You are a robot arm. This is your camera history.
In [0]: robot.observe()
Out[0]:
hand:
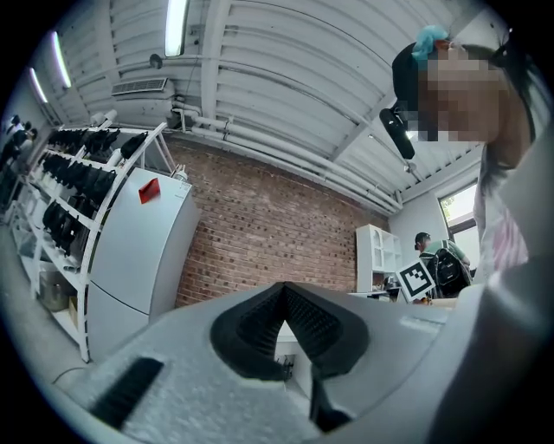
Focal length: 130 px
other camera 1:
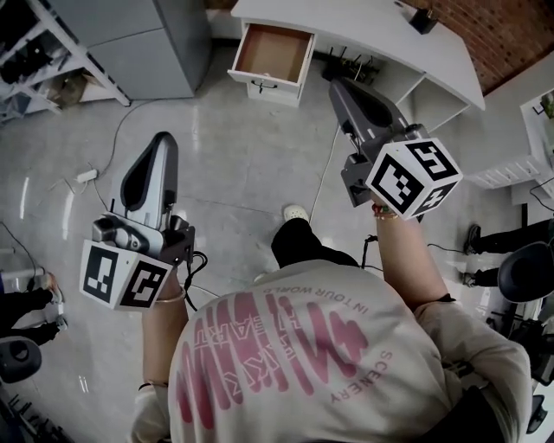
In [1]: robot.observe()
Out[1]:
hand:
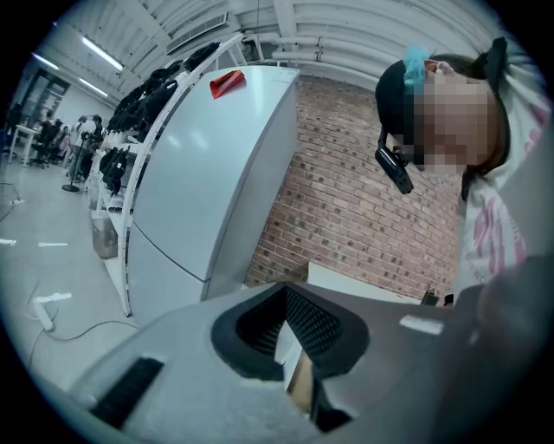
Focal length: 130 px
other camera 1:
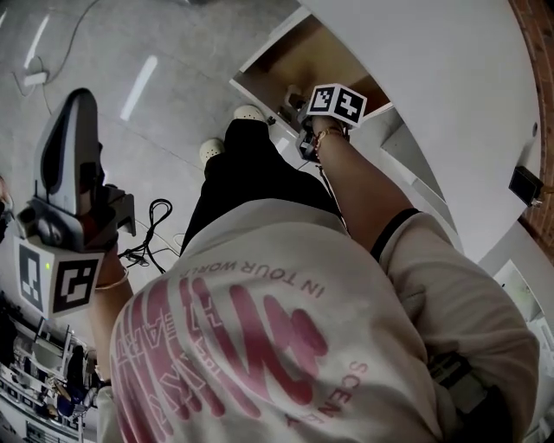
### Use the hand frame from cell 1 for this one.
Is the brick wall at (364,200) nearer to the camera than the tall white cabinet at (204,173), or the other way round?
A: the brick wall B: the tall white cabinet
B: the tall white cabinet

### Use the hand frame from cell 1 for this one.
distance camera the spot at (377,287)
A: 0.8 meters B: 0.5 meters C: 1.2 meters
A: 0.8 meters

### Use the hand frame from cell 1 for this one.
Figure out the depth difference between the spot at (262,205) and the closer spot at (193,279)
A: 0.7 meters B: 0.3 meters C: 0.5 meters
B: 0.3 meters

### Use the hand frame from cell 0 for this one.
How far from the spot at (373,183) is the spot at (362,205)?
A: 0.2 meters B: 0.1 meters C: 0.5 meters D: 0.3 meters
C: 0.5 meters

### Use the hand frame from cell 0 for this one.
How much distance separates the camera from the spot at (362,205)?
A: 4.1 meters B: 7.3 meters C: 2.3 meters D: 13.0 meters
C: 2.3 meters

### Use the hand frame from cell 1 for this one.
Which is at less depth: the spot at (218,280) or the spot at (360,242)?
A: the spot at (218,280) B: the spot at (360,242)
A: the spot at (218,280)

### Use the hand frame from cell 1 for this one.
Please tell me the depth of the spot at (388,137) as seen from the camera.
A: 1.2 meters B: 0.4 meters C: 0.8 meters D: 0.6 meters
C: 0.8 meters

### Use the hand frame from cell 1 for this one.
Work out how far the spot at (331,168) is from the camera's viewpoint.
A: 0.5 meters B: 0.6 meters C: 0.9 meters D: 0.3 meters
C: 0.9 meters

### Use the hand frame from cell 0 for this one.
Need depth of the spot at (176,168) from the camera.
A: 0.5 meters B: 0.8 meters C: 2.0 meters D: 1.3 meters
D: 1.3 meters

